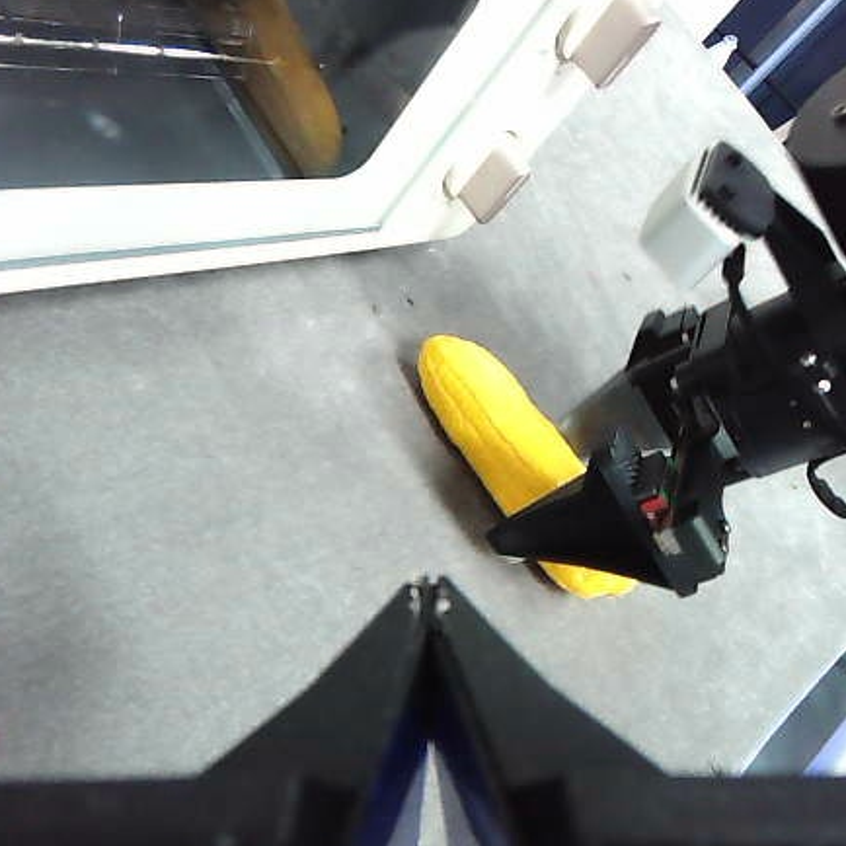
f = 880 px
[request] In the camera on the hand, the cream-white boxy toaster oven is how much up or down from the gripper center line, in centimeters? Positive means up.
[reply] +5.1
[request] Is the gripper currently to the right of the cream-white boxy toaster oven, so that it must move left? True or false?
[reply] True
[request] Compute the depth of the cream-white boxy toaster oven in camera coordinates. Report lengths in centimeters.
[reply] 32.7
